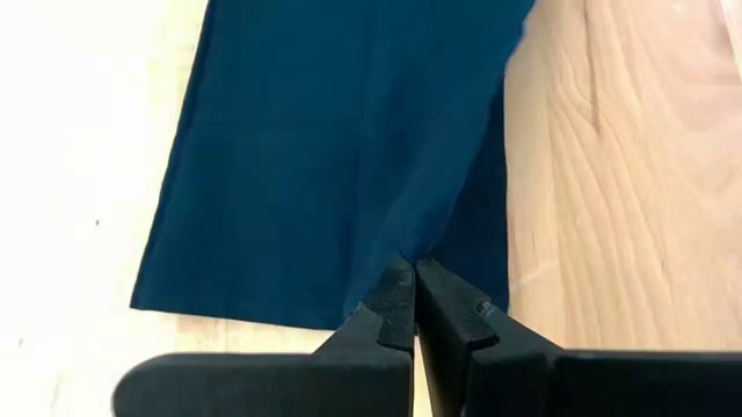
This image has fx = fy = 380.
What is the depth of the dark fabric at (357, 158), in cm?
24.2
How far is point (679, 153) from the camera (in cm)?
19.1
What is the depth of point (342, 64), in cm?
24.2
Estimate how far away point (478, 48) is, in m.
0.227
